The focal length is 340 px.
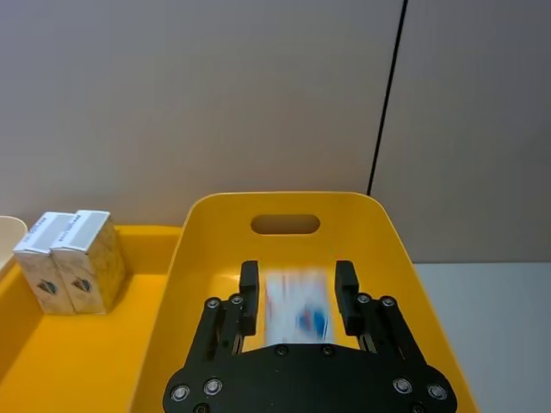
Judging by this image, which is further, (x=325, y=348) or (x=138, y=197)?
(x=138, y=197)

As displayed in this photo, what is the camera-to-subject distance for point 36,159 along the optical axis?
355 mm

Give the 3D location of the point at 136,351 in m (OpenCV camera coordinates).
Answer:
(-0.144, 0.149, 0.345)

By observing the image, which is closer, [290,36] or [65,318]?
[290,36]

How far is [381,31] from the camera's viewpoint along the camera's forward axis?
0.938ft

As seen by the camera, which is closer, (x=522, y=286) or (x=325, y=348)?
(x=325, y=348)

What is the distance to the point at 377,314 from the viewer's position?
14.1cm

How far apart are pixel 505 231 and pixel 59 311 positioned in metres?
0.534

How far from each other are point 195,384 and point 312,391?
0.039 m

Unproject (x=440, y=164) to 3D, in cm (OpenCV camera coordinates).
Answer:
(17.7, -4.5, 36.4)

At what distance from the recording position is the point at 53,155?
35.2 centimetres

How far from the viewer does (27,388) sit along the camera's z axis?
31.4 cm

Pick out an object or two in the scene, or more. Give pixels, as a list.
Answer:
- blurred carton (297, 311)

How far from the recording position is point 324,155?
14.05 inches

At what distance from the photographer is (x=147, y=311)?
1.258ft

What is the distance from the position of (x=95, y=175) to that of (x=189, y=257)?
0.145 metres

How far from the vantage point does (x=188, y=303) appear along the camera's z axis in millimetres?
322

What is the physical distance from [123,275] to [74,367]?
0.111m
